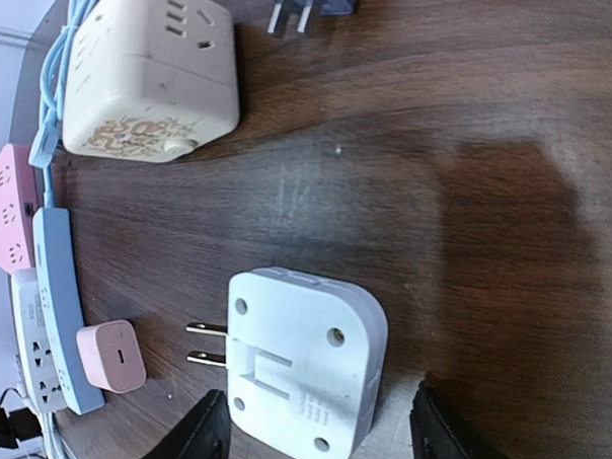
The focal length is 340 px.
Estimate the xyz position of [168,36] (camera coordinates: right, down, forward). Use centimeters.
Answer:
(-4.6, -6.4, 9.6)

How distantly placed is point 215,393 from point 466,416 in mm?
75

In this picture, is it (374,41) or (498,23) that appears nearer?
(498,23)

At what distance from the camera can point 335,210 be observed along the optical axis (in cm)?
10.9

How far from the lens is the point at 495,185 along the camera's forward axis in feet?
0.270

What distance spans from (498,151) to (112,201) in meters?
0.208

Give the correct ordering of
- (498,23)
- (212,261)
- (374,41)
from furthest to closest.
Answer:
1. (212,261)
2. (374,41)
3. (498,23)

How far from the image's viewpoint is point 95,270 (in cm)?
21.5

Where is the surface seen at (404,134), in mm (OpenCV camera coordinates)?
(29, -28, 96)

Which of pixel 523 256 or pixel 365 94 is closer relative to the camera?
pixel 523 256

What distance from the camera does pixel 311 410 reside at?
9.8 centimetres

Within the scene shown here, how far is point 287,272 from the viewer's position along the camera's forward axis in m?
0.115

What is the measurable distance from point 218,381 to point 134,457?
0.171 meters

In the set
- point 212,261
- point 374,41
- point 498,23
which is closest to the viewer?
point 498,23

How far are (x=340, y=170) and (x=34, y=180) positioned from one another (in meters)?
0.370

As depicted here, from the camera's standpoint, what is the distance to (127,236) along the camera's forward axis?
0.185 meters

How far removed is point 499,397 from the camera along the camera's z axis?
8.1 centimetres

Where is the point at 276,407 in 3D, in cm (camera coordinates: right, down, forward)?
(-1.0, 6.1, 10.6)

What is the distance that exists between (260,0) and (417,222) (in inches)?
4.46

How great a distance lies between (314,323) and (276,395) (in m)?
0.033

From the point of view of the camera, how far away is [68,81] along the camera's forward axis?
108 mm

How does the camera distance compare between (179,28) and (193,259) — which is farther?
(193,259)

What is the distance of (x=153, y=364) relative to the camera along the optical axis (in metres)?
0.177
